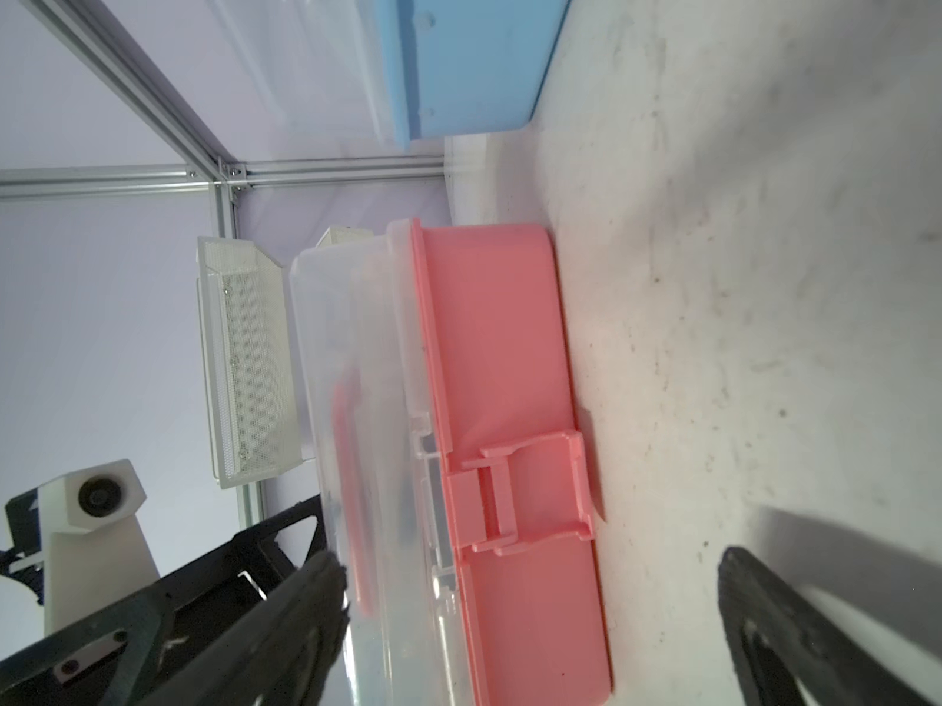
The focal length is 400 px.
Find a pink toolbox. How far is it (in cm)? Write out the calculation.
Pixel: (452, 469)
Edges: (322, 488), (582, 450)
Span in the image = sqrt((582 - 322)**2 + (488 - 450)**2) = 263 px
Actual span ~ 12.5 cm
Depth = focal length * actual span / span in the image = 400 * 12.5 / 263 = 19.0 cm
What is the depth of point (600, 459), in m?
0.187
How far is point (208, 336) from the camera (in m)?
0.557
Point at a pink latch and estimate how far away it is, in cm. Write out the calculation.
Pixel: (518, 493)
Edges: (452, 507), (587, 482)
Span in the image = sqrt((587 - 452)**2 + (507 - 482)**2) = 137 px
Actual span ~ 6.6 cm
Depth = focal length * actual span / span in the image = 400 * 6.6 / 137 = 19.3 cm
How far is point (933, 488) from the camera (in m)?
0.061
